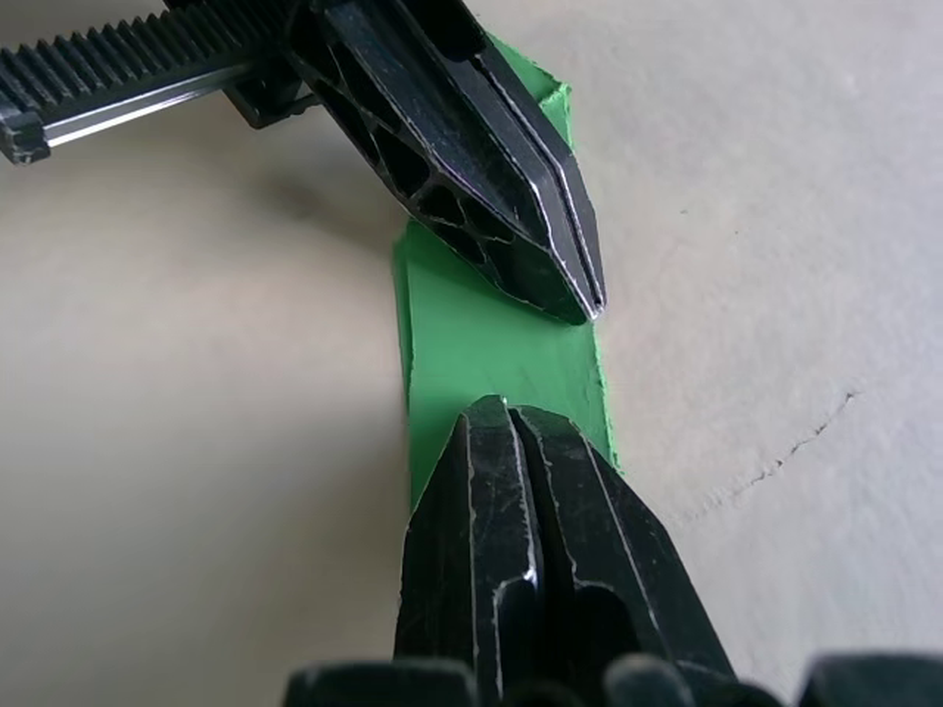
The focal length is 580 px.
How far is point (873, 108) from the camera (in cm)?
14.4
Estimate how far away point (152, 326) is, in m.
0.106
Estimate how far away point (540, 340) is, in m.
0.113
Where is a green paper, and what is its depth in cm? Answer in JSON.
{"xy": [473, 345], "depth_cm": 11.2}
